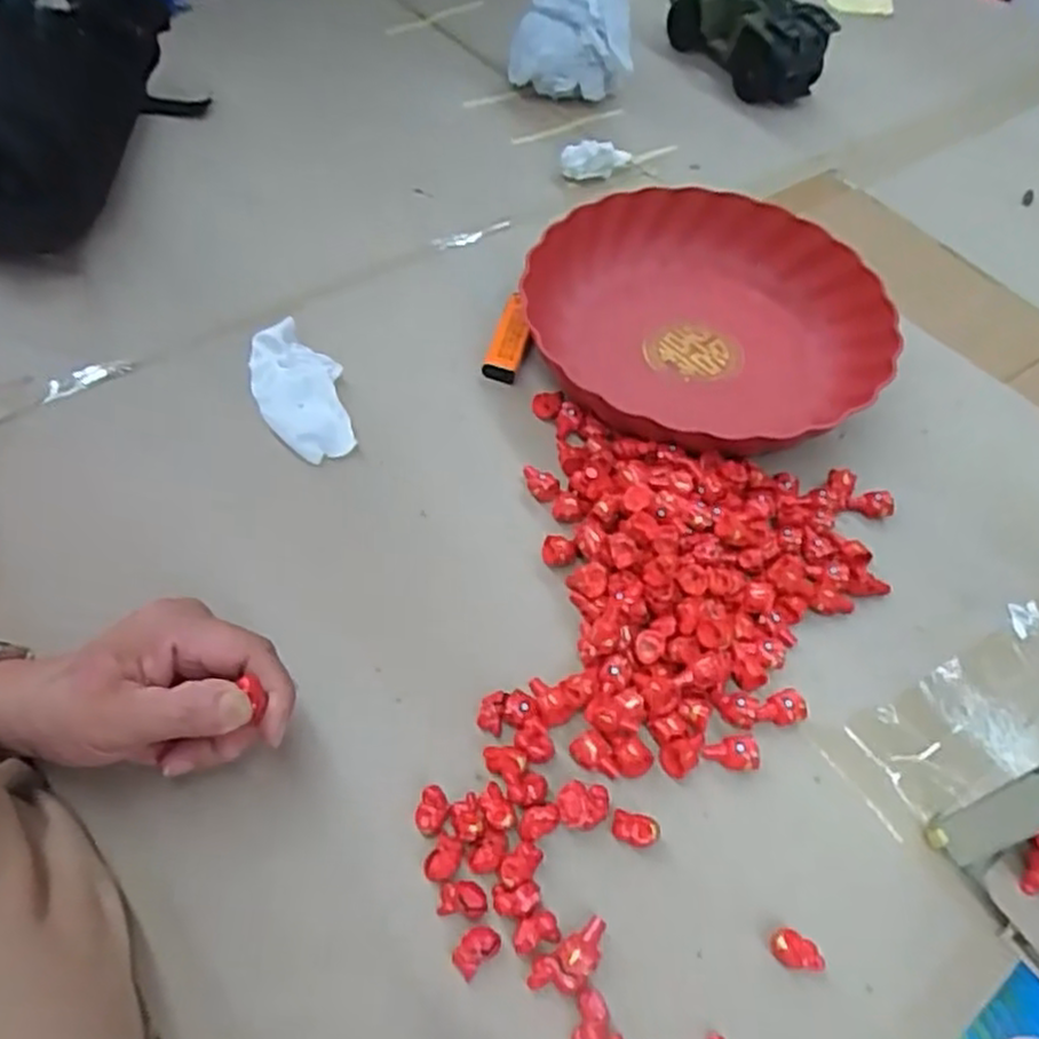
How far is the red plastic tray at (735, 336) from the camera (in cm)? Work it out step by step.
Opposite edges: (526, 318), (899, 318)
Real span ~ 25.8 cm
Span in pixels = 899 - 526 = 373 px
Focal length ~ 810 px
Distance = focal length * real span / span in pixels = 810 * 25.8 / 373 = 56.0 cm
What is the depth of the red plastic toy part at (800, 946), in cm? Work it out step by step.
Opposite edges: (770, 935), (824, 969)
Real span ~ 2.8 cm
Span in pixels = sqrt((824 - 770)**2 + (969 - 935)**2) = 64 px
Distance = focal length * real span / span in pixels = 810 * 2.8 / 64 = 35.4 cm
